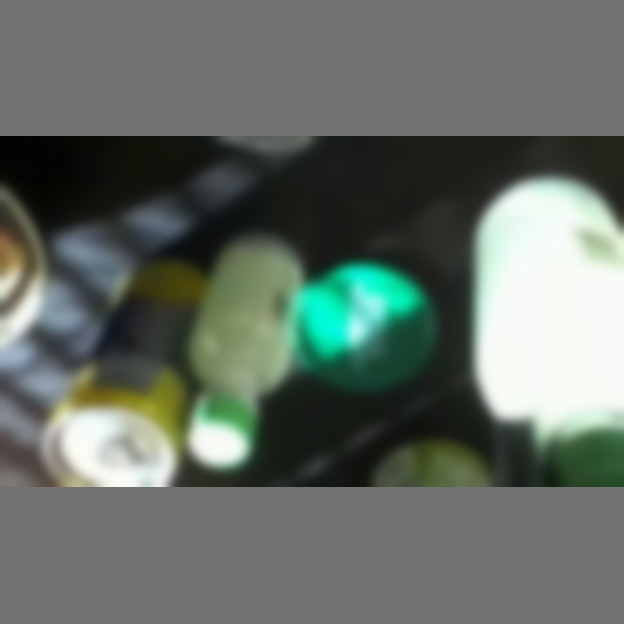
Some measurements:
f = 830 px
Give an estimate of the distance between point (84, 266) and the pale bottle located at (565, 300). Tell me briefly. Around 36.3 cm, point to point.
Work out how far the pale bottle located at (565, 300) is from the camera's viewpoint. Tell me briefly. 19.2 cm from the camera.
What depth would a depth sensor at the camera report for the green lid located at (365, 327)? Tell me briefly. Close to 50.8 cm.
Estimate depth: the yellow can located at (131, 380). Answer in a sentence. I'd estimate 38.5 cm.
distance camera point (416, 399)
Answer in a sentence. It's about 53.5 cm away.
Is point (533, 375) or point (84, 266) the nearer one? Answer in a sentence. Point (533, 375) is in front.
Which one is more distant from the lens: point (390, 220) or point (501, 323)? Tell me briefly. Point (390, 220), by depth.
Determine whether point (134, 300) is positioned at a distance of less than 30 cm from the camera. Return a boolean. false
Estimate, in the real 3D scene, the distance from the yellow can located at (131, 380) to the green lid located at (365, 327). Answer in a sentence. They're about 16.7 cm apart.
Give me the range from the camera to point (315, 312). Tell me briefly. Depth: 50.6 cm.
